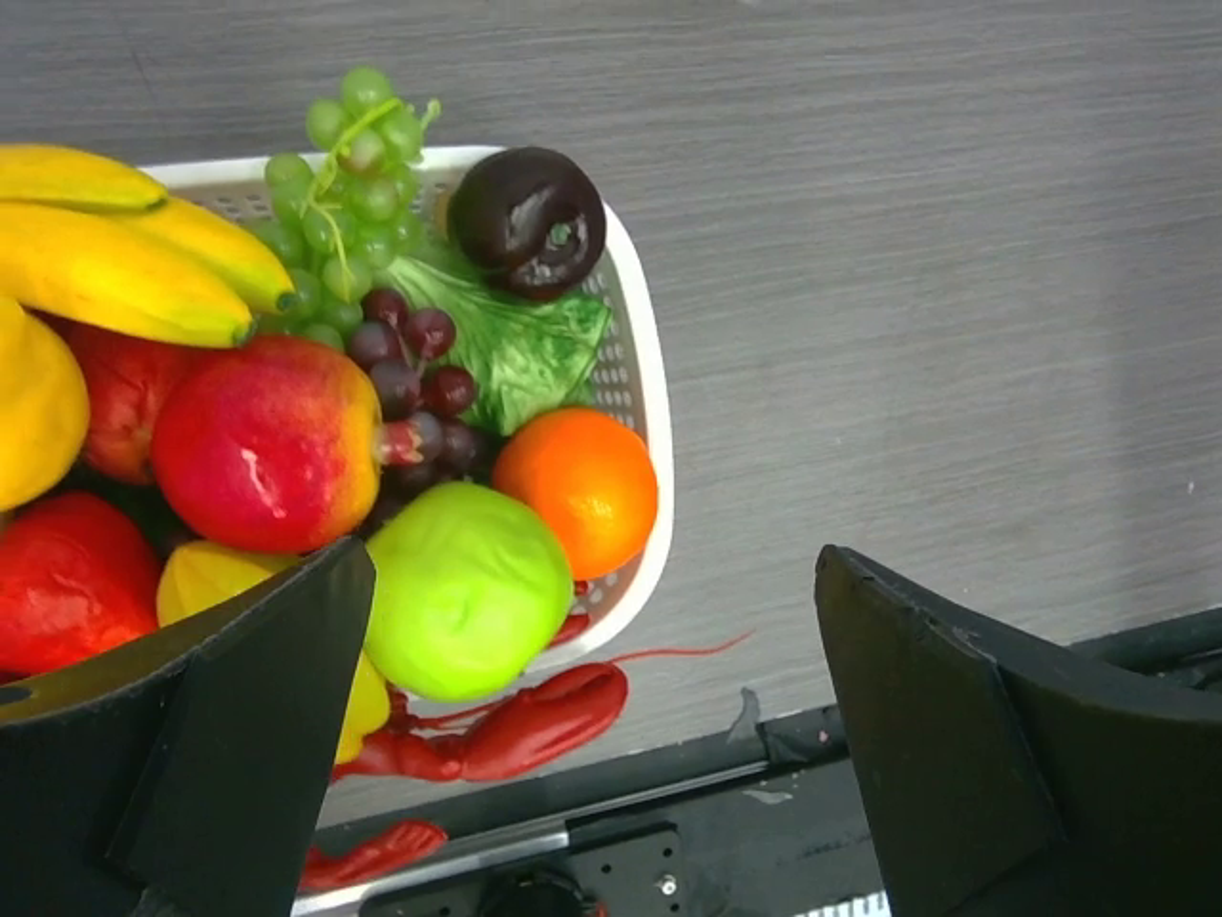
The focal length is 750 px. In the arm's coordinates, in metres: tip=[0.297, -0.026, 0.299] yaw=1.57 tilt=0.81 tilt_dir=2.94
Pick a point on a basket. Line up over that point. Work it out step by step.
Basket: at (631, 377)
Spot straight below the gripper: (519, 470)
Gap right in the picture ≈ 0.057 m
Gap up in the picture ≈ 0.039 m
Picture right, in the arm's axes = (cos(yaw), sin(yaw)) = (cos(1.57), sin(1.57)) = (0.001, 1.000)
Picture up, in the arm's axes = (-sin(yaw), cos(yaw)) = (-1.000, 0.001)
Move = gap right × picture right + gap up × picture up = 0.057 × (0.001, 1.000) + 0.039 × (-1.000, 0.001) = (-0.039, 0.057) m
New position = tip + move = (0.297, -0.026) + (-0.039, 0.057) = (0.258, 0.031) m
Length of the move = √((-0.039)² + 0.057²) = 0.069 m
Lined up to begin with (within 0.02 m)? 0.069 ≥ 0.02, so no
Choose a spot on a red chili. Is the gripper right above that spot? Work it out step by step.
Red chili: at (409, 841)
Spot straight below the gripper: (519, 470)
Gap right in the picture ≈ -0.047 m
Gap up in the picture ≈ -0.137 m
Picture right, in the arm's axes = (cos(yaw), sin(yaw)) = (cos(1.57), sin(1.57)) = (0.001, 1.000)
Picture up, in the arm's axes = (-sin(yaw), cos(yaw)) = (-1.000, 0.001)
Move = gap right × picture right + gap up × picture up = -0.047 × (0.001, 1.000) + (-0.137) × (-1.000, 0.001) = (0.137, -0.047) m
New position = tip + move = (0.297, -0.026) + (0.137, -0.047) = (0.434, -0.073) m
Length of the move = √(0.137² + (-0.047)²) = 0.145 m
Lined up (within 0.02 m)? 0.145 ≥ 0.02, so no
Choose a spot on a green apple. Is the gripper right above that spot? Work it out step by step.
Green apple: at (472, 593)
Spot straight below the gripper: (519, 470)
Gap right in the picture ≈ -0.022 m
Gap up in the picture ≈ -0.034 m
Picture right, in the arm's axes = (cos(yaw), sin(yaw)) = (cos(1.57), sin(1.57)) = (0.001, 1.000)
Picture up, in the arm's axes = (-sin(yaw), cos(yaw)) = (-1.000, 0.001)
Move = gap right × picture right + gap up × picture up = -0.022 × (0.001, 1.000) + (-0.034) × (-1.000, 0.001) = (0.034, -0.022) m
New position = tip + move = (0.297, -0.026) + (0.034, -0.022) = (0.331, -0.048) m
Length of the move = √(0.034² + (-0.022)²) = 0.040 m
Lined up (within 0.02 m)? 0.040 ≥ 0.02, so no
